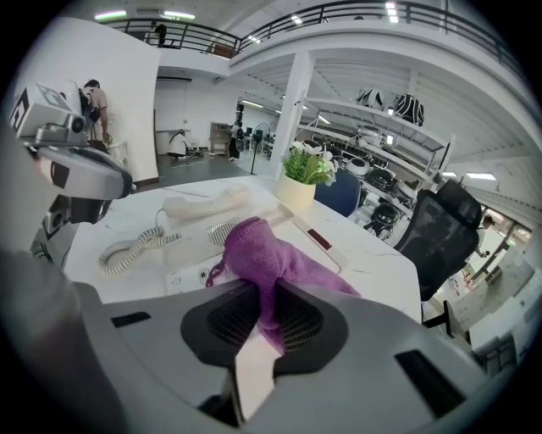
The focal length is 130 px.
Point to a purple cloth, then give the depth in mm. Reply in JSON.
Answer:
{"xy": [262, 255], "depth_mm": 101}

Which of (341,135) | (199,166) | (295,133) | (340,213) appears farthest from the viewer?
(199,166)

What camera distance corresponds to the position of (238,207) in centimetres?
31.7

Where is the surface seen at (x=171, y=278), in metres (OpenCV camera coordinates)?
(-0.119, 0.077, 0.124)

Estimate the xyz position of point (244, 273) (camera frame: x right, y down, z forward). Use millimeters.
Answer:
(-21, 47, 98)

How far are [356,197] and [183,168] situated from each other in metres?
3.366

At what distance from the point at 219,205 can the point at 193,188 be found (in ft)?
0.529

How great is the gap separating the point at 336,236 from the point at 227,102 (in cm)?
561.7

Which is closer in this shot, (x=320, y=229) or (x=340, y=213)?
(x=320, y=229)

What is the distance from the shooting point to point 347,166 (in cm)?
143.3

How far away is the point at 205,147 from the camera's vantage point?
13.534 ft

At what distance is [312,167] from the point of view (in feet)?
1.043

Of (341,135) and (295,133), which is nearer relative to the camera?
(341,135)

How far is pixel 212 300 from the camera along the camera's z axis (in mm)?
62

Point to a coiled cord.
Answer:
(136,246)

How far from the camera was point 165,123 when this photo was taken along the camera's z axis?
9.037 ft

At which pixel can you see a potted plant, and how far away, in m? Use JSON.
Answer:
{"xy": [303, 174], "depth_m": 0.352}

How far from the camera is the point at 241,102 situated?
3983 millimetres

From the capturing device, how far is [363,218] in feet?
4.800

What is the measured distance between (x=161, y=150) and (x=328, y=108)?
4.537m
